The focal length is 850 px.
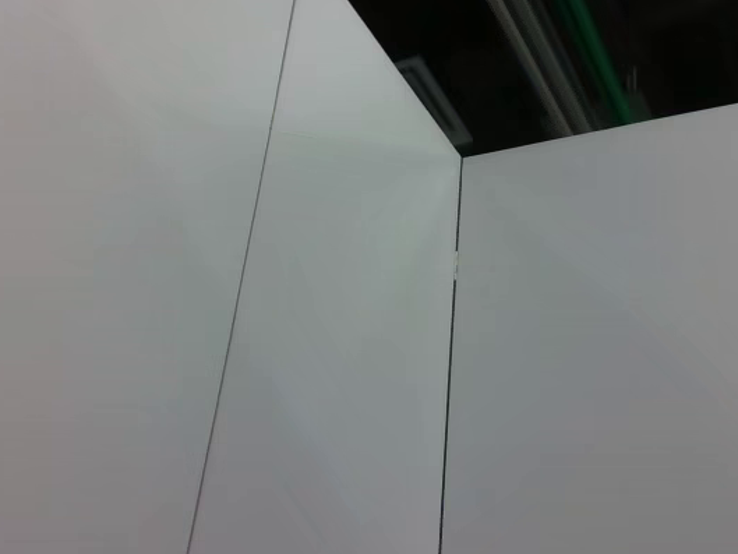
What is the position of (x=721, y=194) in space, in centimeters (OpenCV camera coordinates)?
(43.1, -10.1, 105.9)

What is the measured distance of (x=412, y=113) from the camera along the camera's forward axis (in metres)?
1.158

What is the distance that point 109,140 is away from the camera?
612mm

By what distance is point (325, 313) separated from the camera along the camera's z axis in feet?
2.762

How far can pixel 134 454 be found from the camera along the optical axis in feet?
1.882

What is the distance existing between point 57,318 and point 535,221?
0.772 m

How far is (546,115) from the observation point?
3.807 meters

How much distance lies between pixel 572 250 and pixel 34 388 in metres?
0.774

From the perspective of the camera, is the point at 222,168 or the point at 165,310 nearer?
the point at 165,310

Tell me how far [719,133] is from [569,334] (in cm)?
32.6

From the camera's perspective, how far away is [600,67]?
373.2cm

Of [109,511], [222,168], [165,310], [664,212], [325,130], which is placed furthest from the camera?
[664,212]

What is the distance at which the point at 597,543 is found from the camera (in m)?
0.907

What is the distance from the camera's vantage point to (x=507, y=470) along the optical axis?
996 mm

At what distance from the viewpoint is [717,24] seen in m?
3.652

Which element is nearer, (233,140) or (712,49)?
(233,140)

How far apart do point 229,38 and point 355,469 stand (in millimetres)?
427

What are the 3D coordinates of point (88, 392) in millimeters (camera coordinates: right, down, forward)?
(-181, 75, 548)

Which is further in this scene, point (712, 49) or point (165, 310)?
point (712, 49)

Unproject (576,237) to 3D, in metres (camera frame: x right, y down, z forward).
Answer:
(0.273, -0.051, 1.127)

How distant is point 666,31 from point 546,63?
2.014 ft

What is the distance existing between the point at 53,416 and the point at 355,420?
0.381 m

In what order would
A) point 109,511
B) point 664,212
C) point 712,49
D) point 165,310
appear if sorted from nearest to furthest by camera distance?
point 109,511, point 165,310, point 664,212, point 712,49
